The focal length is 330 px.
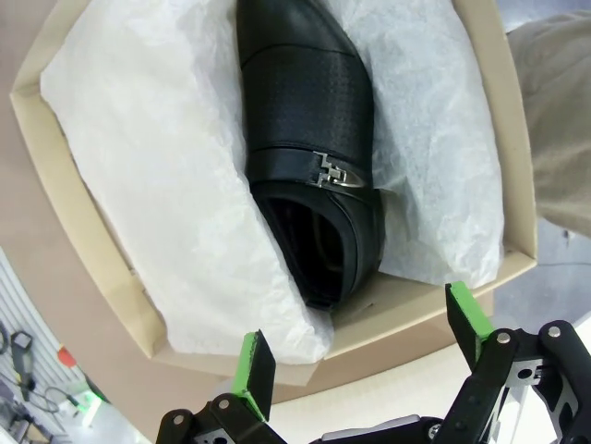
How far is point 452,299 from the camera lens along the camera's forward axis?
130 millimetres

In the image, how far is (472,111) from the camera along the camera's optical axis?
0.734 ft

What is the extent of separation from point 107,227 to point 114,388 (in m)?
0.291

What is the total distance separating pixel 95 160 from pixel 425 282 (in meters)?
0.323

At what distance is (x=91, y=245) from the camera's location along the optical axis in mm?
309

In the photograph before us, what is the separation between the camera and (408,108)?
0.722 feet

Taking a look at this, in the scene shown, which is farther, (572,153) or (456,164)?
(572,153)

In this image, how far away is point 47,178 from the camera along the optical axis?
263 millimetres

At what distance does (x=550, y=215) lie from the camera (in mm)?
413

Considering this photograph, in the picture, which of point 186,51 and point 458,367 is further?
point 458,367

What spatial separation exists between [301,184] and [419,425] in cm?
17.1

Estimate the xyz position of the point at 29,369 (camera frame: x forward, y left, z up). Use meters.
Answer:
(0.558, 0.636, -0.336)

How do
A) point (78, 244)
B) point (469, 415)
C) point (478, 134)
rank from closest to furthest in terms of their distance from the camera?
point (469, 415), point (478, 134), point (78, 244)

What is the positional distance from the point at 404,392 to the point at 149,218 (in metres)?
0.361

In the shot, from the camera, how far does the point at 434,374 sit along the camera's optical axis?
0.396 m

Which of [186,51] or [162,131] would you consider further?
[162,131]

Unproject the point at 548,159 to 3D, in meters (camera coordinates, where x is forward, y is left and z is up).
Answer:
(0.365, -0.345, 0.093)

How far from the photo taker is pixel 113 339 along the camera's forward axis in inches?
15.67

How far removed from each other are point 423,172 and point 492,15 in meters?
0.138

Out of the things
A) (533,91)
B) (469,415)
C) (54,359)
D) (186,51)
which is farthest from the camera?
(54,359)

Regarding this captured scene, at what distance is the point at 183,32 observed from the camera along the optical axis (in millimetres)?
162

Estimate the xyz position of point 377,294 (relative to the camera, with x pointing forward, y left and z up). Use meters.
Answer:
(0.304, -0.075, -0.063)

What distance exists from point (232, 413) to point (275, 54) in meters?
0.218
